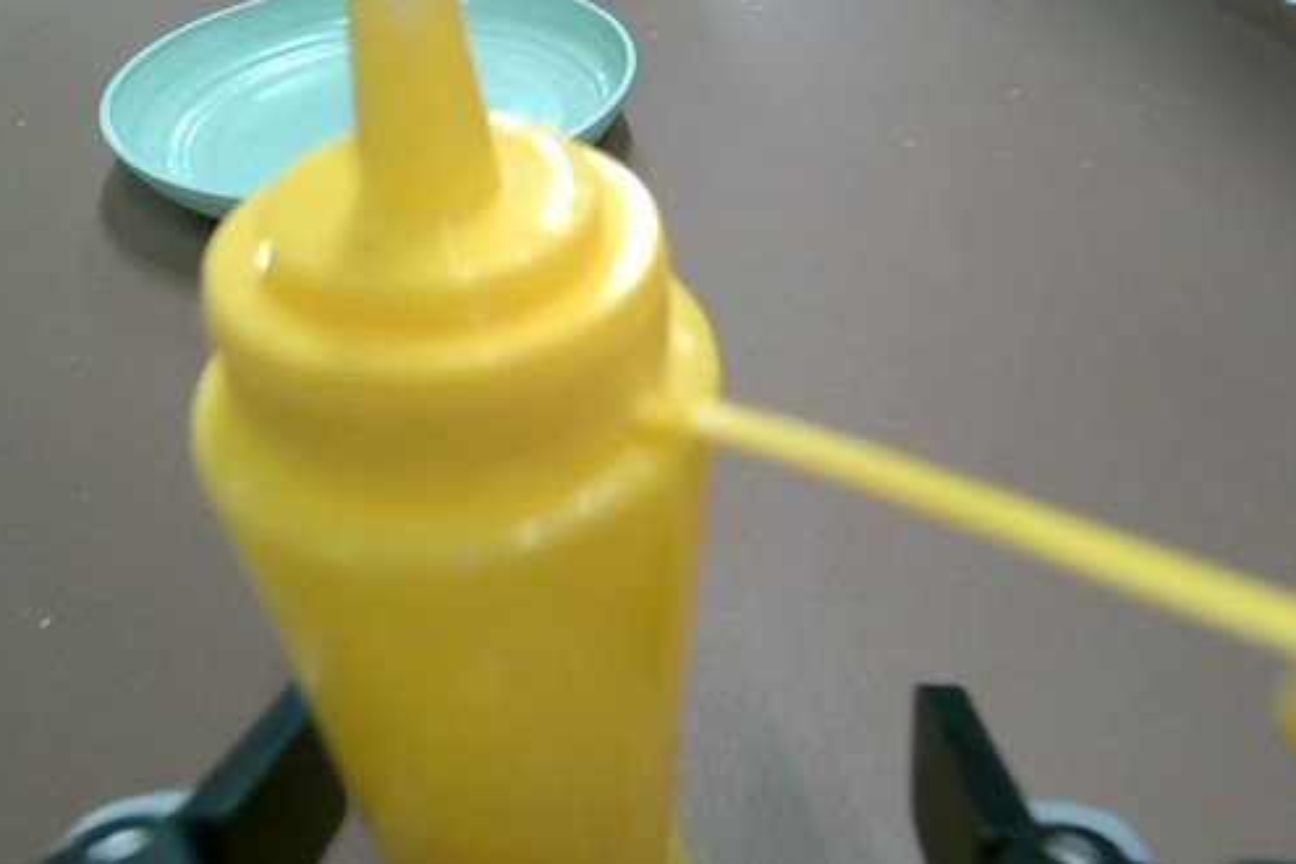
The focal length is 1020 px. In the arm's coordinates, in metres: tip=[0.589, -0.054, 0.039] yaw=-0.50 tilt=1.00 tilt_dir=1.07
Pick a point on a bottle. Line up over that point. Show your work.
Bottle: pixel (451, 493)
Spot straight below the gripper: (649, 828)
Offset right in the image ≈ -0.009 m
Offset up in the image ≈ -0.037 m (measured in the arm's xy plane; from this camera angle, the point appears above the landing spot)
Image right, in the arm's axes = (cos(yaw), sin(yaw)) = (cos(-0.50), sin(-0.50)) = (0.878, -0.479)
Image up, in the arm's axes = (-sin(yaw), cos(yaw)) = (0.479, 0.878)
Move = offset right × image right + offset up × image up = -0.009 × (0.878, -0.479) + (-0.037) × (0.479, 0.878) = (-0.026, -0.028) m
New position = tip + move = (0.589, -0.054) + (-0.026, -0.028) = (0.563, -0.082) m
Length of the move = √((-0.026)² + (-0.028)²) = 0.038 m
Already lined up (within 0.02 m)? 0.038 ≥ 0.02, so no
